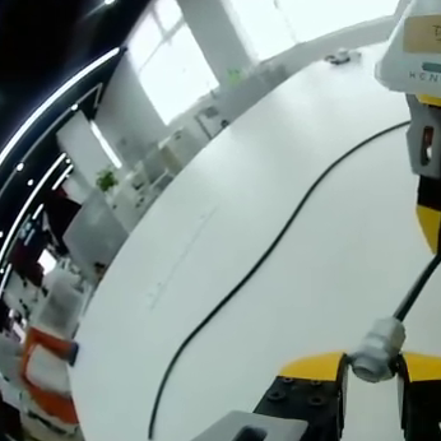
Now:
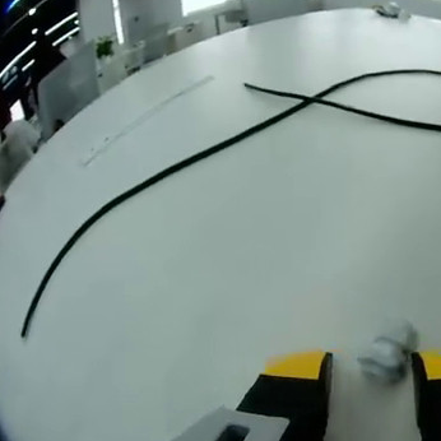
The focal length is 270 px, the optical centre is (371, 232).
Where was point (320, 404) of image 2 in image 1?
on the gripper
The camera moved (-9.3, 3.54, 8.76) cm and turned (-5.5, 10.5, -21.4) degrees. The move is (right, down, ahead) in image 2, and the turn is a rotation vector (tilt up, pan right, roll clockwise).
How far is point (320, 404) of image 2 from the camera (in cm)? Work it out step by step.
Match in image 1: it moves with the camera, so can't triangulate
Depth by eye ~ 7.4 cm
